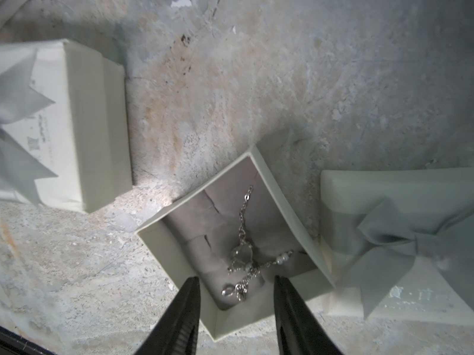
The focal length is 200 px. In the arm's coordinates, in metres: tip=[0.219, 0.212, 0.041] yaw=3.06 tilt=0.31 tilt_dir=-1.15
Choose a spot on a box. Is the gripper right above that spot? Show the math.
Box: pixel (65, 135)
Going straight down, the gripper lands at: (241, 253)
Offset right in the picture ≈ -0.080 m
Offset up in the picture ≈ 0.067 m
Picture right, in the arm's axes = (cos(yaw), sin(yaw)) = (cos(3.06), sin(3.06)) = (-0.997, 0.082)
Picture up, in the arm's axes = (-sin(yaw), cos(yaw)) = (-0.082, -0.997)
Move = offset right × picture right + offset up × picture up = -0.080 × (-0.997, 0.082) + 0.067 × (-0.082, -0.997) = (0.074, -0.073) m
New position = tip + move = (0.219, 0.212) + (0.074, -0.073) = (0.293, 0.139) m
Distance to move = √(0.074² + (-0.073)²) = 0.104 m
Lined up (within 0.02 m)? 0.104 ≥ 0.02, so no
